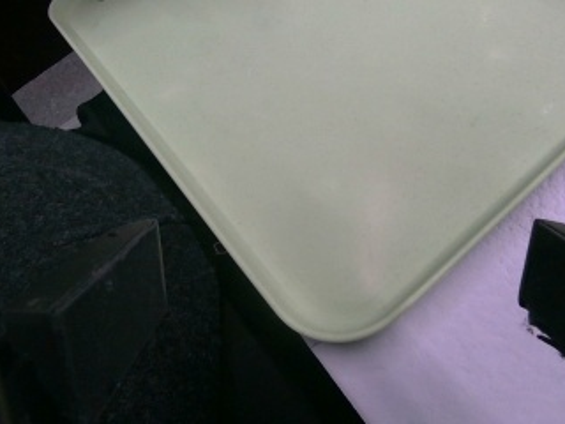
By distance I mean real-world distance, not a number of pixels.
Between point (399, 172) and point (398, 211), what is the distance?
0.88 inches

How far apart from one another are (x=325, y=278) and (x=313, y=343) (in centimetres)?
2.9

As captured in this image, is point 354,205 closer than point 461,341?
No

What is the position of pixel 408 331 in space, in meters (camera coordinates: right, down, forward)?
(0.054, 0.050, 0.159)

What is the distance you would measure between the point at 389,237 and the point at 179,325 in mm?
113

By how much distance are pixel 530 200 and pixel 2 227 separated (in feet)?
0.853

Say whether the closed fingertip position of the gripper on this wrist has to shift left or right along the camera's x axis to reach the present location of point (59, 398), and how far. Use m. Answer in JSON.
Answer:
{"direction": "left", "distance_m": 0.051}

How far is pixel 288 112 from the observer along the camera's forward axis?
229mm

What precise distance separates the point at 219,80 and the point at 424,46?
131 millimetres

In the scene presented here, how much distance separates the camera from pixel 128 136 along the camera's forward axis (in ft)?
1.047

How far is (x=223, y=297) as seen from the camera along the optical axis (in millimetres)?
215

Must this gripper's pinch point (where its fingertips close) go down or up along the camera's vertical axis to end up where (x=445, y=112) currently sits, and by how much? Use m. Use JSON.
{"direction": "up", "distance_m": 0.062}

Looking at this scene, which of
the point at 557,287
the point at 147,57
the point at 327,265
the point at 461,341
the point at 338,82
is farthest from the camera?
the point at 147,57

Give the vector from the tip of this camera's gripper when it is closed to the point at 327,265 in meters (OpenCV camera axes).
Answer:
(0.005, 0.017, 0.067)

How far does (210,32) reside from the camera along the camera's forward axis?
28.2 centimetres

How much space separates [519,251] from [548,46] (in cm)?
12.6

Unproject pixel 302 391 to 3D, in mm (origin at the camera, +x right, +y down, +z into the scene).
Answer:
(10, 86, 183)

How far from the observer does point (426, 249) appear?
17.0cm

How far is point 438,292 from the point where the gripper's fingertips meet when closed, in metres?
0.078

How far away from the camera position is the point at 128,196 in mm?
237

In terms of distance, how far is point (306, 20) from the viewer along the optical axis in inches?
10.37

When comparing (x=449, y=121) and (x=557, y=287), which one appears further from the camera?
(x=449, y=121)

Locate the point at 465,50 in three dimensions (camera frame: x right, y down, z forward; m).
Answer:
(0.107, -0.095, 0.218)

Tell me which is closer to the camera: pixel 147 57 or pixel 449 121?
pixel 449 121

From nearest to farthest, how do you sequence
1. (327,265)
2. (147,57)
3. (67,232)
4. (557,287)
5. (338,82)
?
(557,287)
(327,265)
(67,232)
(338,82)
(147,57)

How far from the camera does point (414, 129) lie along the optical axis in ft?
0.661

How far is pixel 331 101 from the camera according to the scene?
225mm
